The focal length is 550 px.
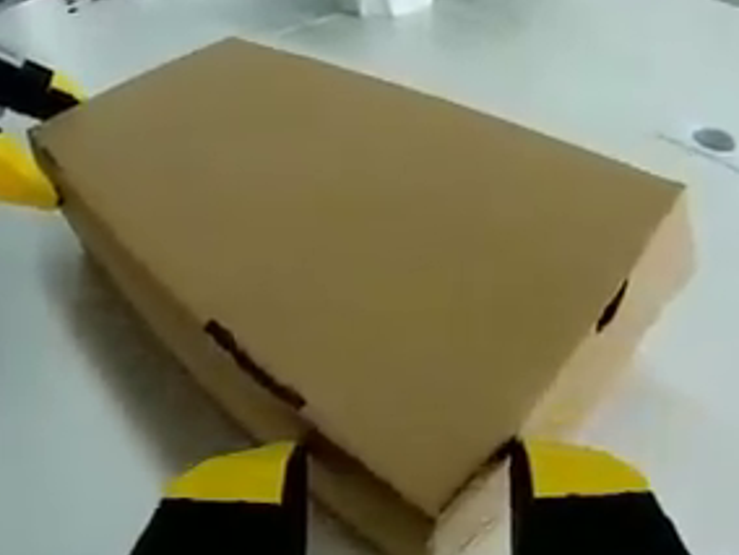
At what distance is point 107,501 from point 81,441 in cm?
3.6

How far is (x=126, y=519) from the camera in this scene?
19.5cm

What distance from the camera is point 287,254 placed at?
164mm

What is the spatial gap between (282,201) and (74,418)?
156 mm

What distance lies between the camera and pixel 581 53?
20.83 inches

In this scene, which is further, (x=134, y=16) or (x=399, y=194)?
(x=134, y=16)

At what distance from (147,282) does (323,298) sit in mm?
68

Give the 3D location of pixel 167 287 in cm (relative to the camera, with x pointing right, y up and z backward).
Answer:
(-6.1, -0.4, -16.0)

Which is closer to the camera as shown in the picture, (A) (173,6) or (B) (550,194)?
(B) (550,194)

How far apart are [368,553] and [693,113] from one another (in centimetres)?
44.2

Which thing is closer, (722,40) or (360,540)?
(360,540)

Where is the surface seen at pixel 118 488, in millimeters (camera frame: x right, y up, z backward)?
(-107, -93, -205)

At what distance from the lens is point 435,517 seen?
4.13 inches

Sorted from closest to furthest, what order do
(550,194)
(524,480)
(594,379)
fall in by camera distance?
(524,480)
(594,379)
(550,194)

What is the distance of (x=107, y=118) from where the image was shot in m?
0.253

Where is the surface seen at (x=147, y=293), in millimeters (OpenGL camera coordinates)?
(-79, -7, -184)

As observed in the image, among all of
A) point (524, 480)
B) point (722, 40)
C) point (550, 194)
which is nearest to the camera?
point (524, 480)

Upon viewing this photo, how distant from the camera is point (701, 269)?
0.273 m

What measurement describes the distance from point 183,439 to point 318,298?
121mm

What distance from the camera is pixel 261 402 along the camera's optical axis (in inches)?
5.60

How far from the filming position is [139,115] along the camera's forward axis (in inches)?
9.74

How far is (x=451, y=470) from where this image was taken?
0.109m

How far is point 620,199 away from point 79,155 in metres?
0.233
